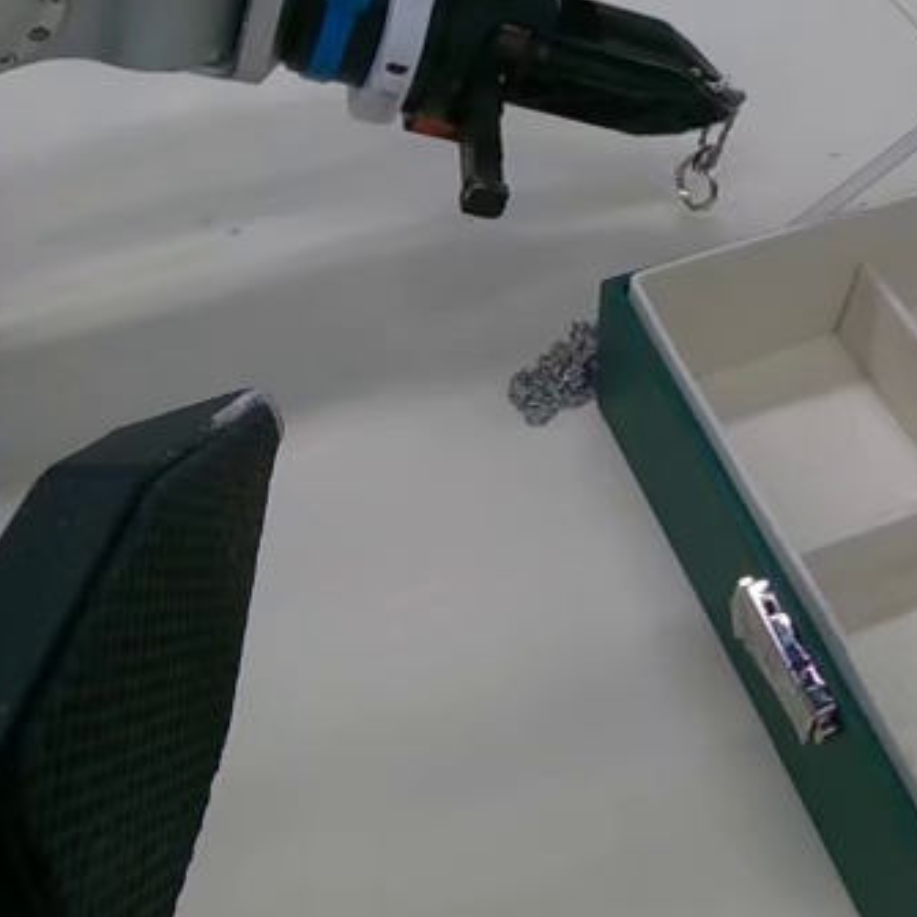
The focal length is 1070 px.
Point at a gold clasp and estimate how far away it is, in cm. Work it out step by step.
Position in the image: (784, 652)
Opposite edges: (740, 585), (826, 740)
Size in the image = sqrt((826 - 740)^2 + (740 - 585)^2) = 177 px
Physical size ≈ 3.6 cm
Depth = focal length * physical size / size in the image = 1070 * 3.6 / 177 = 21.8 cm
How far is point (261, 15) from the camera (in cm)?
28.0
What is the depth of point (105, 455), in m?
0.08
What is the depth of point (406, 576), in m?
0.30
